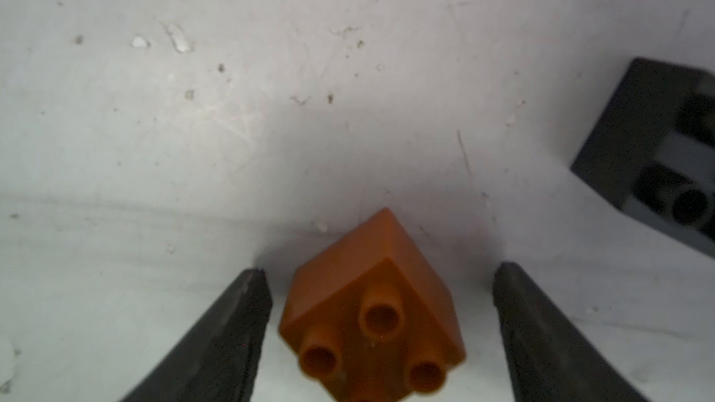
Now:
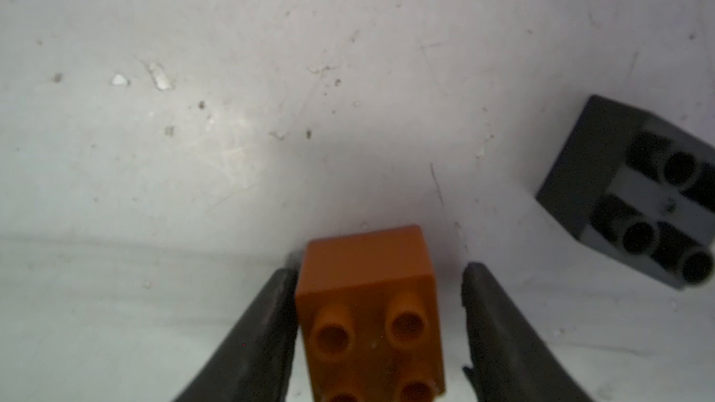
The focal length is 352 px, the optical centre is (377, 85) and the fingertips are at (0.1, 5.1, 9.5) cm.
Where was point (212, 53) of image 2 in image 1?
[231, 13]
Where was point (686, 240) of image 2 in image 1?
out of view
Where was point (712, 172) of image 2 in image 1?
out of view
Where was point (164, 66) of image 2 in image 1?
[183, 27]
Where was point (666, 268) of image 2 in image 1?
out of view
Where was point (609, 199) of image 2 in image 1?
[655, 167]
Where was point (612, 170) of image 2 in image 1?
[659, 136]
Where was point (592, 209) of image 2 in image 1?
[636, 177]
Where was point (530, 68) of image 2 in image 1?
[567, 29]
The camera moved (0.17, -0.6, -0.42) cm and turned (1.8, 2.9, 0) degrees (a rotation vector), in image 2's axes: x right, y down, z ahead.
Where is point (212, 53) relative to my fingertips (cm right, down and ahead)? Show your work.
Match in image 1: (231, 13)
Lens distortion: small, but non-square pixels can throw off triangulation
Depth ~ 8.6 cm
Right of the camera = (x - centre x) * depth / focal length = (212 - 377) * 8.6 / 352 = -4.0 cm
Down from the camera = (y - centre y) * depth / focal length = (53 - 85) * 8.6 / 352 = -0.8 cm
From the fingertips = (right, down, depth) - fingertips = (-4.0, -0.8, 8.6) - (0.1, 5.1, 9.5) = (-4.1, -5.9, -0.9) cm
Between the fingers? no
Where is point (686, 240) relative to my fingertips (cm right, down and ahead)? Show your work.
Match in image 1: out of view, so can't triangulate
Depth ~ 7.8 cm
Right of the camera ~ 6.9 cm
Down from the camera ~ 3.2 cm
From the fingertips = (right, down, depth) - fingertips = (6.9, 3.2, 7.8) - (0.1, 5.1, 9.5) = (6.8, -1.9, -1.7) cm
Between the fingers? no
